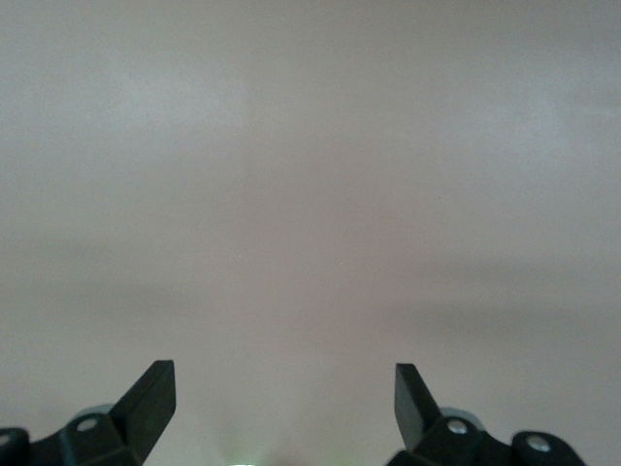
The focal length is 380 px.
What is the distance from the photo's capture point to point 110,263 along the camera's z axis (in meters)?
0.598

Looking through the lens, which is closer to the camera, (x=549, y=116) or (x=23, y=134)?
(x=549, y=116)

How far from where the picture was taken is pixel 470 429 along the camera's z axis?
0.102 meters

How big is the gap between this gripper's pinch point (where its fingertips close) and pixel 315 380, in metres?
0.485

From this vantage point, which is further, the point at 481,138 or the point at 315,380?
the point at 315,380

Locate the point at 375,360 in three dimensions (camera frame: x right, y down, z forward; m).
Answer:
(0.100, 0.203, 0.602)

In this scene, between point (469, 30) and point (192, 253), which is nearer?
point (469, 30)

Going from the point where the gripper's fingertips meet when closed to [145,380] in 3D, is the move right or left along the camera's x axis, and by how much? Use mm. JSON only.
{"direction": "left", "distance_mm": 49}

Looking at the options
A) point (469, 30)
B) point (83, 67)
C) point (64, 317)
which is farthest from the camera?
point (64, 317)

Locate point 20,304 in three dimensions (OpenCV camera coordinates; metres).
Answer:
(-0.486, 0.116, 0.618)

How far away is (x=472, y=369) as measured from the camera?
0.594 meters

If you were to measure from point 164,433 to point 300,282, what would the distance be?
0.367 metres

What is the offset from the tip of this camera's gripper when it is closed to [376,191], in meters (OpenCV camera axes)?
(0.106, -0.123, 0.393)

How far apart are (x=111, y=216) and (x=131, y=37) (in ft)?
0.875

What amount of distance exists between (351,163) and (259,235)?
0.177 meters

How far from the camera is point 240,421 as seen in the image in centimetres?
63.6

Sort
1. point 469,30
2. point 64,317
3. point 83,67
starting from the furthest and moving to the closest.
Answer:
1. point 64,317
2. point 83,67
3. point 469,30

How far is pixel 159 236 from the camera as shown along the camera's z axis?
58.7cm

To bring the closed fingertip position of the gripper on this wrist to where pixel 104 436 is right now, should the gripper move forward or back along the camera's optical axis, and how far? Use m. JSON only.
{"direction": "back", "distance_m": 0.060}

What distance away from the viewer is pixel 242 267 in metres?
0.590

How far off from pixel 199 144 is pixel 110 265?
0.245 metres

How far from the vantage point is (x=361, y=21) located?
51.5 centimetres

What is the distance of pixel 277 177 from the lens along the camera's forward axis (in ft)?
1.843

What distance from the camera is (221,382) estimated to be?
2.051 ft

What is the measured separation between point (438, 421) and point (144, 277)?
22.79 inches

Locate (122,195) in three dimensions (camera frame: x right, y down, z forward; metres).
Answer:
(-0.294, -0.060, 0.578)

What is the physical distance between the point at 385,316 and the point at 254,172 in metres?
0.300
